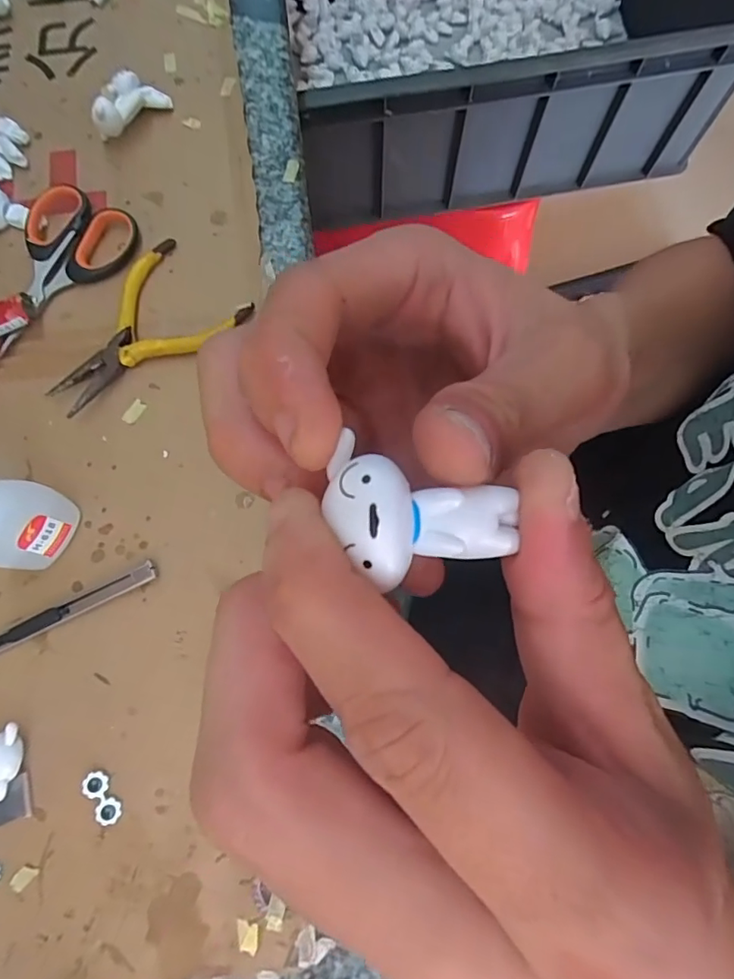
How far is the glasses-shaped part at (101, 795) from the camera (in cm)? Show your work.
Edges: (89, 772), (113, 825)
Real size parallel to the image plane: about 3.0 cm
Apparent size = sqrt((113 - 89)^2 + (825 - 772)^2) = 58 px
Focal length: about 530 px
Distance from the camera = focal length * real size / apparent size = 530 * 3.0 / 58 = 27.4 cm
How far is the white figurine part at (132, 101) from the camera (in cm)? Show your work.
Edges: (97, 131), (168, 96)
Real size parallel to the image plane: about 5.2 cm
Apparent size = sqrt((168 - 97)^2 + (131 - 96)^2) = 79 px
Distance from the camera = focal length * real size / apparent size = 530 * 5.2 / 79 = 34.9 cm
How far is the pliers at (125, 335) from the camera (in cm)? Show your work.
Edges: (69, 418), (253, 303)
Real size parallel to the image plane: about 13.1 cm
Apparent size = sqrt((253 - 69)^2 + (418 - 303)^2) = 217 px
Distance from the camera = focal length * real size / apparent size = 530 * 13.1 / 217 = 32.0 cm
